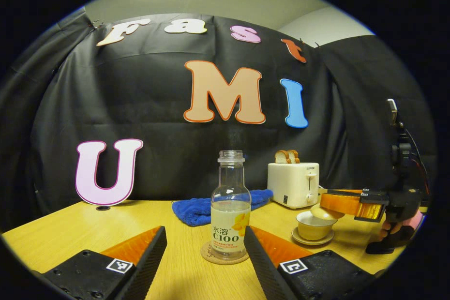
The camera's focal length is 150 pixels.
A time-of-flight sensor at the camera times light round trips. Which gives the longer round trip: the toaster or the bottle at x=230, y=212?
the toaster

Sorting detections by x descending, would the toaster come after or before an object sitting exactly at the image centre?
before

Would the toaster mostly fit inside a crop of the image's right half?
yes

